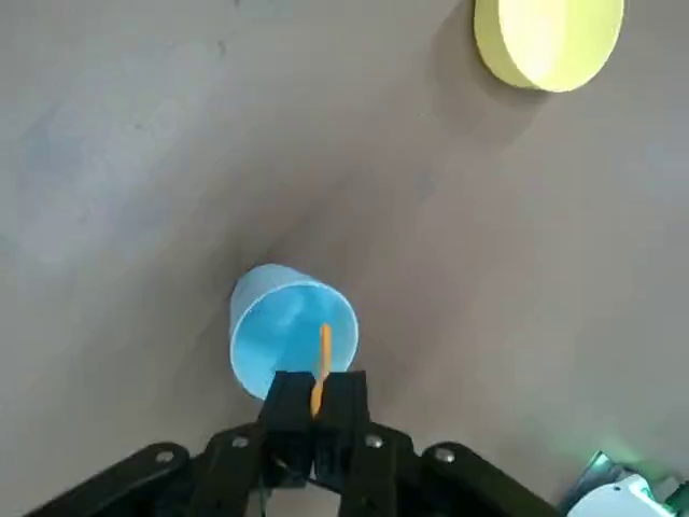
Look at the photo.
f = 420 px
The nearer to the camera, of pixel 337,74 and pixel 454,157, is pixel 337,74.
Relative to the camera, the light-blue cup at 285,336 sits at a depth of 31.4 centimeters.
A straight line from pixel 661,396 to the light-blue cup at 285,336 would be 50.7 centimeters long.
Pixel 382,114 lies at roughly 31.9 centimeters from the camera.
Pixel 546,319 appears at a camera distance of 42.5 centimeters.
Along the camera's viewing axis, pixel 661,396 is 52.5 centimeters out.
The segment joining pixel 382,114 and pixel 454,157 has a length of 7.4 centimeters.
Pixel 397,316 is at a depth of 36.1 centimeters.
